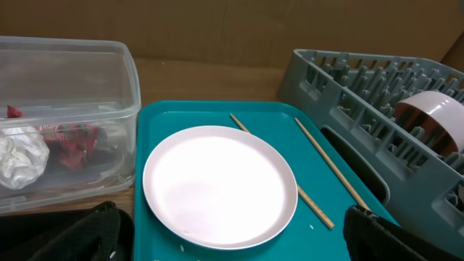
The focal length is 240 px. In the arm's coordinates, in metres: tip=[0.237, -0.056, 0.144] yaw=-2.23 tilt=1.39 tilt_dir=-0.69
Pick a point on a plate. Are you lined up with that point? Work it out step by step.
Plate: at (221, 192)
Spot straight below the gripper: below the picture
Gap right in the picture ≈ 0.016 m
Gap up in the picture ≈ 0.128 m
Picture right, in the arm's axes = (cos(yaw), sin(yaw)) = (cos(-2.23), sin(-2.23)) = (-0.612, -0.790)
Picture up, in the arm's axes = (-sin(yaw), cos(yaw)) = (0.790, -0.612)
Move = gap right * picture right + gap up * picture up = 0.016 * (-0.612, -0.790) + 0.128 * (0.790, -0.612) = (0.091, -0.091) m
Target = tip + move = (0.237, -0.056) + (0.091, -0.091) = (0.328, -0.147) m
Length of the move = sqrt(0.091^2 + (-0.091)^2) = 0.129 m
Lined up (within 0.02 m)? 0.129 >= 0.02, so no
